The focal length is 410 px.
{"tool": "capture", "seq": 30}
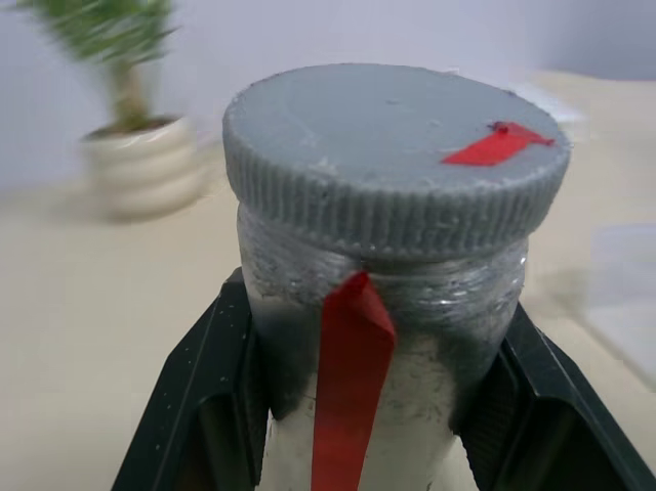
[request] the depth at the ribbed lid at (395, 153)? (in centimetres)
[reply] 5.3
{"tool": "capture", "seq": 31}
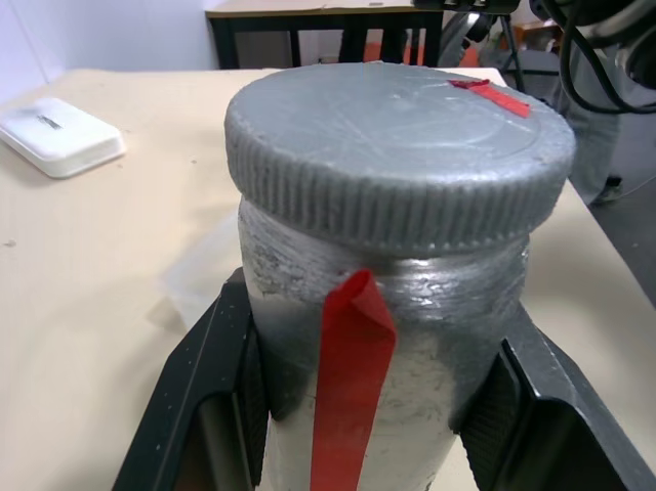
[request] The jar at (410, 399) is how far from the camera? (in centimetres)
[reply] 6.0
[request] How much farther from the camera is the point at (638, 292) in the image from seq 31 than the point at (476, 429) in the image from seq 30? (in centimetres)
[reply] 19.0
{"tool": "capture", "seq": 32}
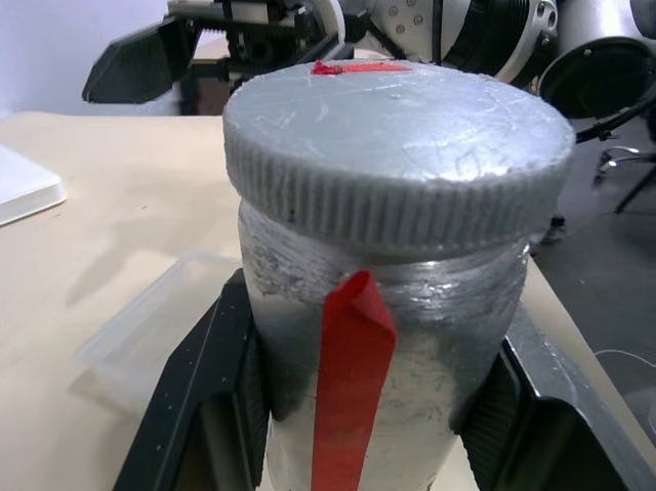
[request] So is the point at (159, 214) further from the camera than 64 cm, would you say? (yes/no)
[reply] No
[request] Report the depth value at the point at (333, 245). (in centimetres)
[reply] 5.3
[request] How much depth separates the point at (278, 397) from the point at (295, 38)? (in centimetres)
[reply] 10.8
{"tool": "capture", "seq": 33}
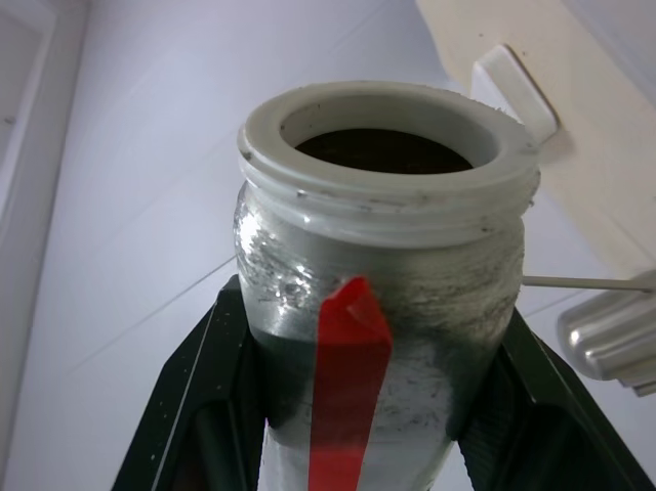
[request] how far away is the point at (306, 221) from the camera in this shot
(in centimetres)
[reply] 5.3
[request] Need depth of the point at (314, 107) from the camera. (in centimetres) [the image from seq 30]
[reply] 6.1
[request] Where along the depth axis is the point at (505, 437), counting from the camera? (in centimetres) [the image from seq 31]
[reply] 6.2
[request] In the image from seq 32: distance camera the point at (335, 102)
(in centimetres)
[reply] 6.1
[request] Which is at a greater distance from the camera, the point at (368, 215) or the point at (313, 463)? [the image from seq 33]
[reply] point at (313, 463)
